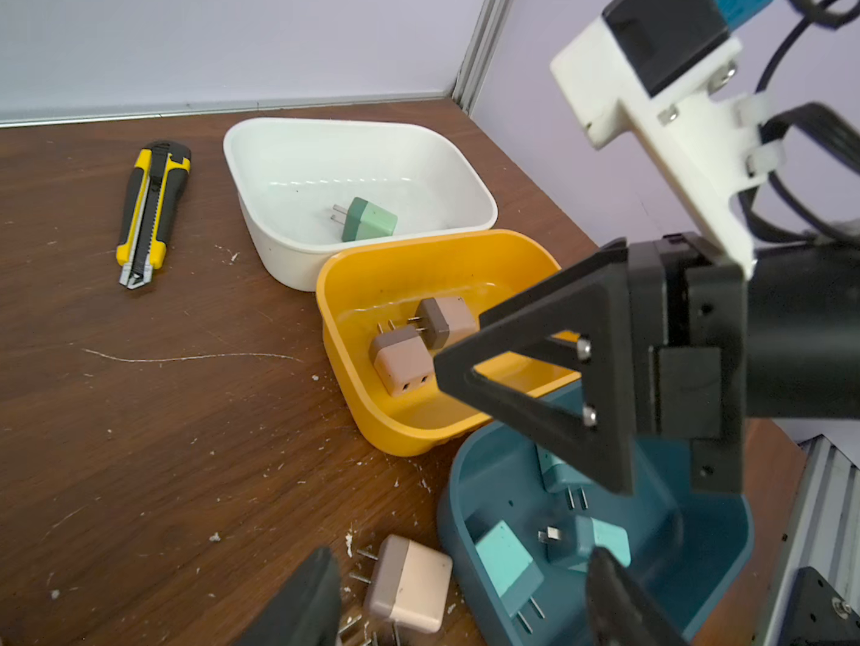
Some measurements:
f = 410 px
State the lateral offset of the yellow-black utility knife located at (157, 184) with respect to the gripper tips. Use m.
0.263 m left, approximately.
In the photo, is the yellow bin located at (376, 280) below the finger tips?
No.
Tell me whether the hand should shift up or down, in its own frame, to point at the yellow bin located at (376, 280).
You'd move down.
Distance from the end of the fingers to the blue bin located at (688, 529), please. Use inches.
That's about 13.8 in.
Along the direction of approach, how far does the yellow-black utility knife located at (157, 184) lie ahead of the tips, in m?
About 0.312 m.
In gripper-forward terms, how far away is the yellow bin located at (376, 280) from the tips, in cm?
About 28.0 cm along the axis.
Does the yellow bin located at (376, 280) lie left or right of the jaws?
My answer: left.
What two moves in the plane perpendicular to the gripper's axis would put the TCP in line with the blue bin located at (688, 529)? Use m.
You'd move 0.202 m right and 0.223 m down.
